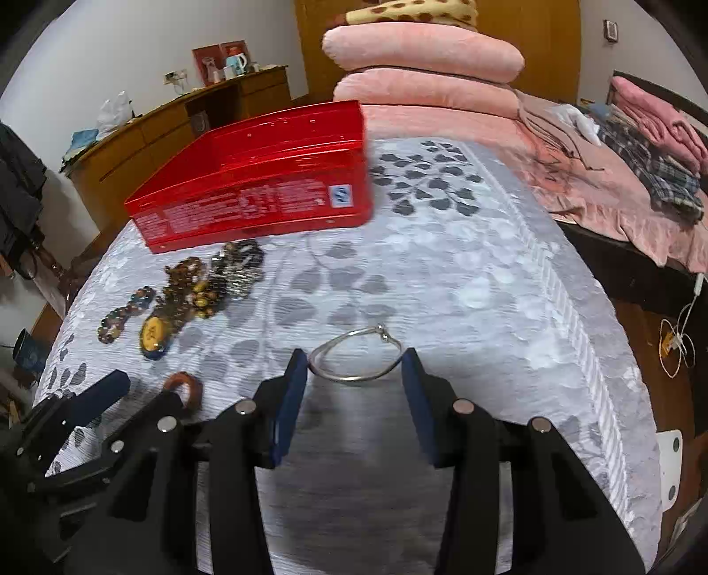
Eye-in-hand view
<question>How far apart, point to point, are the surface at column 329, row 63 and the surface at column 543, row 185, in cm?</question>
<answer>361.4 centimeters</answer>
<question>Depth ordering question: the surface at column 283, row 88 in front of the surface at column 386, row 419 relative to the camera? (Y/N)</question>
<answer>N</answer>
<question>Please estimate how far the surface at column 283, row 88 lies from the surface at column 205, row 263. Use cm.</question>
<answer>277.3 centimeters</answer>
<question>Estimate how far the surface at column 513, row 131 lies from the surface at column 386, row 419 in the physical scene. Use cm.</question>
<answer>82.2 centimeters</answer>
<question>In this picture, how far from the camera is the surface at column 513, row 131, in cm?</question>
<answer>58.3 centimeters</answer>
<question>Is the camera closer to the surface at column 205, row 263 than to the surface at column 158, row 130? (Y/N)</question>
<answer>Y</answer>
